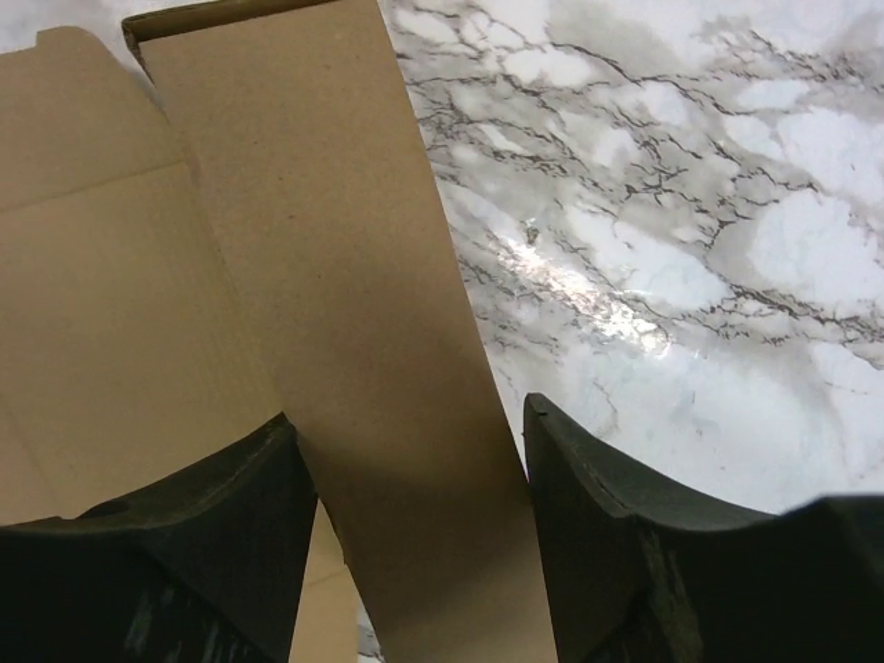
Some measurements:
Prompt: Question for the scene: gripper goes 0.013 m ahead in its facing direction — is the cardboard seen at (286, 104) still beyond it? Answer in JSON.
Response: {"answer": true}

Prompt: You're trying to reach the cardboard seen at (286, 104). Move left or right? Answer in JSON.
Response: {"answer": "left"}

